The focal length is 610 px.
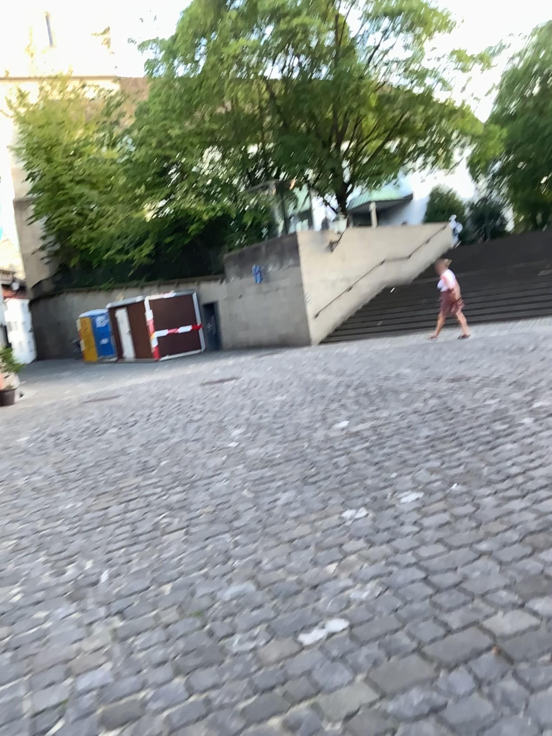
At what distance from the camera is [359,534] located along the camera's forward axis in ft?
10.2

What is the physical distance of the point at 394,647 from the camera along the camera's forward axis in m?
2.12

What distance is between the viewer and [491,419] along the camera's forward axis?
491 centimetres

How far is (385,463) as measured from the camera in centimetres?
425

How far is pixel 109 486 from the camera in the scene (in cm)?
480

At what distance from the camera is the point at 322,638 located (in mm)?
2246

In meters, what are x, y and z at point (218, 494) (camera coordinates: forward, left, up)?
(4.15, 0.38, -0.91)

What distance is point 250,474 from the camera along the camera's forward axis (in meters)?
4.52

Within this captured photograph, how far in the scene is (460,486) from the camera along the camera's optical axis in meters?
3.55

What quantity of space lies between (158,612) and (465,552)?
1.37 meters

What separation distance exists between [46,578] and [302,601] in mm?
1475

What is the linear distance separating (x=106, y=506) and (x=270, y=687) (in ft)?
8.38

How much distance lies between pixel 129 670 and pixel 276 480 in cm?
211

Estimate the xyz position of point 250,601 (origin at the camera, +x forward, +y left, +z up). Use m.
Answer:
(2.62, 0.10, -1.03)

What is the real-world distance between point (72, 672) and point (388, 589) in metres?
1.26

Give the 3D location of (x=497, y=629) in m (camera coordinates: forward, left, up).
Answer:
(2.12, -0.77, -0.93)

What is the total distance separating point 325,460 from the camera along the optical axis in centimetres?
457
